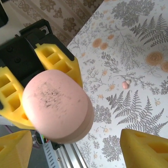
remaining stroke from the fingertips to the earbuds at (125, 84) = 255 mm
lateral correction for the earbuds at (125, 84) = right by 135 mm
